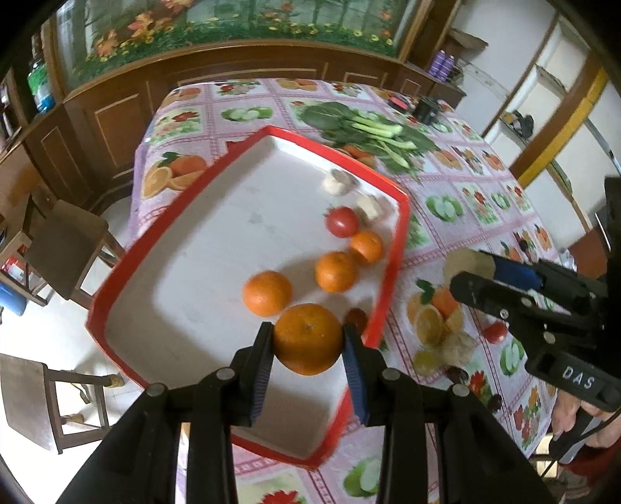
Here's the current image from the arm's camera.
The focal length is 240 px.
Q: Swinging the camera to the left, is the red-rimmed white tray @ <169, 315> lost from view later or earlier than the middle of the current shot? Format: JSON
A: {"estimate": "later"}
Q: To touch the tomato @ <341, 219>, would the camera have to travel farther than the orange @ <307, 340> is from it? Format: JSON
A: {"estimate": "yes"}
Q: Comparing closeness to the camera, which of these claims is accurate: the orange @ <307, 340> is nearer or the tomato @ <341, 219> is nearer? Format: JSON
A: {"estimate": "the orange is nearer"}
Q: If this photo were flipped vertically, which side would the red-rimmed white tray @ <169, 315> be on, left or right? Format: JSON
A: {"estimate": "left"}
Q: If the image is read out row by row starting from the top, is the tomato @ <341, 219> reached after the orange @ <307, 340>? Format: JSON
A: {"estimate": "no"}
